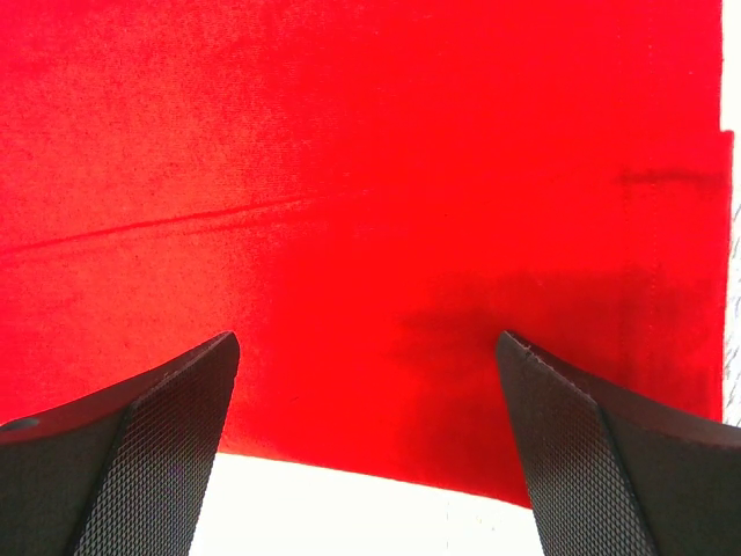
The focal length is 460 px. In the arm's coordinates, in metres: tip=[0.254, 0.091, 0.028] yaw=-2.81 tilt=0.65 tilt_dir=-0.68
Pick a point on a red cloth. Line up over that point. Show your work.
Red cloth: pixel (361, 185)
Spot straight below the gripper: (382, 324)
Gap right in the picture ≈ -0.009 m
Gap up in the picture ≈ 0.048 m
Picture right, in the arm's axes = (cos(yaw), sin(yaw)) = (cos(-2.81), sin(-2.81)) = (-0.946, -0.326)
Picture up, in the arm's axes = (-sin(yaw), cos(yaw)) = (0.326, -0.946)
Move = gap right × picture right + gap up × picture up = -0.009 × (-0.946, -0.326) + 0.048 × (0.326, -0.946) = (0.024, -0.042) m
New position = tip + move = (0.254, 0.091) + (0.024, -0.042) = (0.278, 0.049) m
Length of the move = √(0.024² + (-0.042)²) = 0.048 m
Lined up before moving (within 0.02 m)? 0.048 ≥ 0.02, so no
